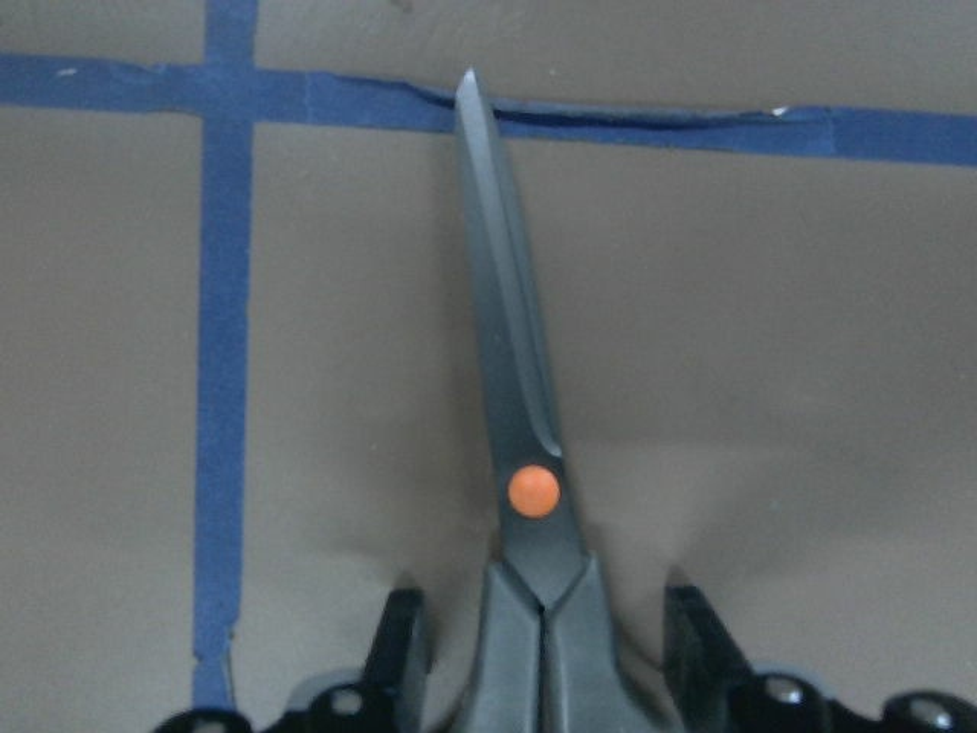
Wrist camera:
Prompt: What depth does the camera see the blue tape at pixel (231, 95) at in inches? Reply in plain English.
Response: That's 5.5 inches.

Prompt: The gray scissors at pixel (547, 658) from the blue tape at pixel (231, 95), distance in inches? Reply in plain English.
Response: About 5.1 inches.

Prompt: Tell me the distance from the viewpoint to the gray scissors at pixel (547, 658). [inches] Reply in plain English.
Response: Somewhere near 5.7 inches.

